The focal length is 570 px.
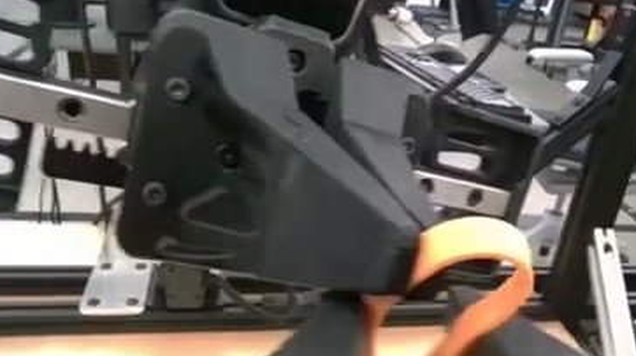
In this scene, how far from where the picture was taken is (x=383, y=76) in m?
0.152

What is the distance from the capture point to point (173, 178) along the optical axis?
0.441 ft

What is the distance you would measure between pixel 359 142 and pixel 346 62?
4.2cm

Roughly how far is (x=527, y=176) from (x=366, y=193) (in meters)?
0.115

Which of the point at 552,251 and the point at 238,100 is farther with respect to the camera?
the point at 552,251

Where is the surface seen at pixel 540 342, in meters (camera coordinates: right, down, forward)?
(0.031, 0.023, 0.076)

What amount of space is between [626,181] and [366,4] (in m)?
0.398

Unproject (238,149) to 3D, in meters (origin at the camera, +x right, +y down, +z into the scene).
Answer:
(-0.018, -0.006, 0.134)

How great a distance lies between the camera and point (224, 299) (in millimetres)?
492

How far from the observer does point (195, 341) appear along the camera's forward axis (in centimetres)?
47.1

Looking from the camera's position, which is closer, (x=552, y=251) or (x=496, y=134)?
(x=496, y=134)

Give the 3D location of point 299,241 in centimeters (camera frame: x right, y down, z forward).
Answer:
(-0.3, 1.2, 10.5)

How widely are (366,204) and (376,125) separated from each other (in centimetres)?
4.2

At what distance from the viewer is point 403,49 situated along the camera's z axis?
3.670 feet

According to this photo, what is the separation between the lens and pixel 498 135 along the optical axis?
193mm

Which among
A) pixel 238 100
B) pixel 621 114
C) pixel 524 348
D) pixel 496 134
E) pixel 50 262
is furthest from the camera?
pixel 50 262

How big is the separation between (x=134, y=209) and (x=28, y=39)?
49 millimetres

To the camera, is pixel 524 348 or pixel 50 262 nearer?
pixel 524 348

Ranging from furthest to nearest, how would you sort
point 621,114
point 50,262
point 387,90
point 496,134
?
point 50,262, point 621,114, point 496,134, point 387,90

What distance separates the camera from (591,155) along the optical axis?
47.2 centimetres

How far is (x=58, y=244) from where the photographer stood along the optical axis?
57.5cm

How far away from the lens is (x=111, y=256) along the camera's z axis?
0.524 metres

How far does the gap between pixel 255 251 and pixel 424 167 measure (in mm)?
86
